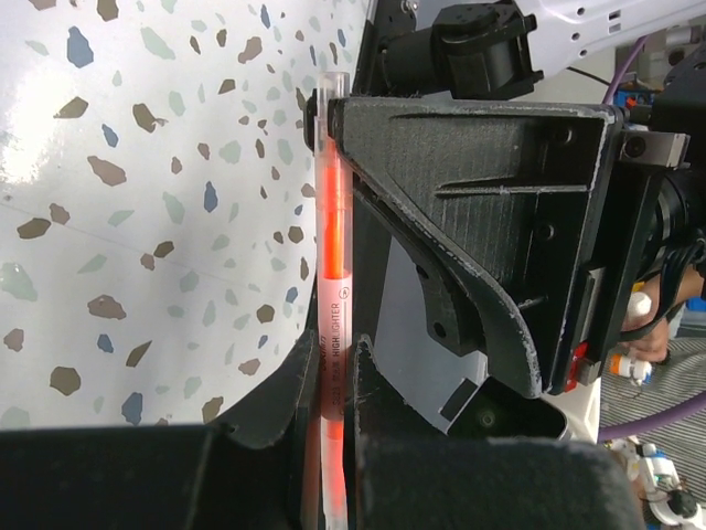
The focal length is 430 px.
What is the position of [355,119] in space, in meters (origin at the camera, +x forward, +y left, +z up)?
(0.101, 0.001, 0.035)

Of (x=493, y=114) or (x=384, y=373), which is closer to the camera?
(x=493, y=114)

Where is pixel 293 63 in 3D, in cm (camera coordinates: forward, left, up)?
(34.8, 5.4, 16.6)

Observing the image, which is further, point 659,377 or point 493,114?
point 659,377

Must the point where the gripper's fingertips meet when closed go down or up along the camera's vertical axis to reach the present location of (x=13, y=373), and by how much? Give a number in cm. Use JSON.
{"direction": "down", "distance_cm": 2.3}

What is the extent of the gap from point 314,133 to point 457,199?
0.04m

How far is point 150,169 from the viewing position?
0.25m

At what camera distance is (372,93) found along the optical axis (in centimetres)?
43.3

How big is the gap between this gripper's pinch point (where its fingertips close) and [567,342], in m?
0.08

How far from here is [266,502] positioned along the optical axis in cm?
4.9

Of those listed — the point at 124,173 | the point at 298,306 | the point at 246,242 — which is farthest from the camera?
the point at 298,306

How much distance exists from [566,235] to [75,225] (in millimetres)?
222

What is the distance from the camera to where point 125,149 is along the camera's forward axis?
0.23 meters

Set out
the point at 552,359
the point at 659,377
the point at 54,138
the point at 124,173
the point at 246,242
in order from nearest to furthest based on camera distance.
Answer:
the point at 552,359, the point at 54,138, the point at 124,173, the point at 246,242, the point at 659,377

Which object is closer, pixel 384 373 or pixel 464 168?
pixel 464 168

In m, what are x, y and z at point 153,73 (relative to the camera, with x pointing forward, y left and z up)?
(0.245, 0.119, 0.112)

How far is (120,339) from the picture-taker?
0.23 meters

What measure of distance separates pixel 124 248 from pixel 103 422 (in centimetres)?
9.3

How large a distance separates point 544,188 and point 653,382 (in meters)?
0.79

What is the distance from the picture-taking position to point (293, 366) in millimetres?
107

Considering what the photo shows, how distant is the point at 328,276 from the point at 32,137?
17.4 cm

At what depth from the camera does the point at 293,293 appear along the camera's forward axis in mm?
356

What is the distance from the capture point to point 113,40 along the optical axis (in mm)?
225

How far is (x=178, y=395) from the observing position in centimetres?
26.5

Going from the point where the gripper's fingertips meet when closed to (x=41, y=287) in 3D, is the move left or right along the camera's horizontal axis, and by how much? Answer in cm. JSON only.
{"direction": "left", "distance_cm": 14.2}

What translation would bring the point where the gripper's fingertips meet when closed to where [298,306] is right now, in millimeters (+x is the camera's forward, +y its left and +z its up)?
(213, 43, -7)
